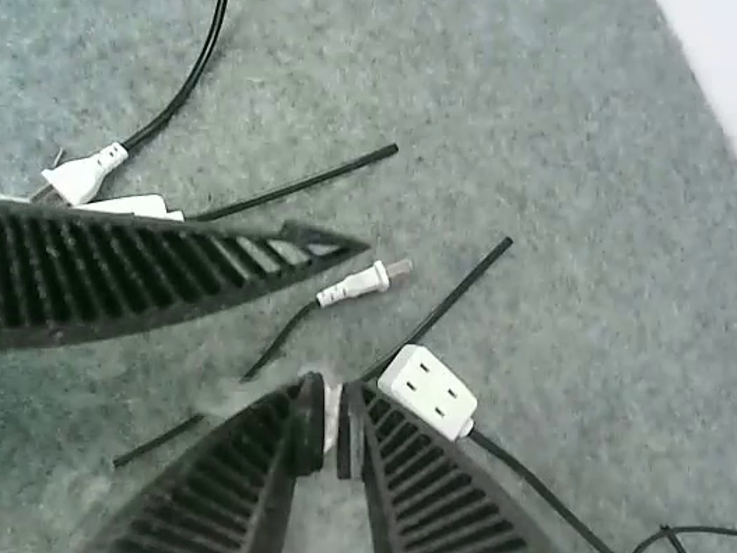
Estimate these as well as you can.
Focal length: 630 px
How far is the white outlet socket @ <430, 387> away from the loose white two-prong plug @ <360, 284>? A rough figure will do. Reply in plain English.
Approximately 66 millimeters.
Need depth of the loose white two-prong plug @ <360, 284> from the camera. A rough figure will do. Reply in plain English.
Somewhere near 339 millimeters.
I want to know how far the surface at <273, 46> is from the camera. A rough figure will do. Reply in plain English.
I'd estimate 359 millimeters.
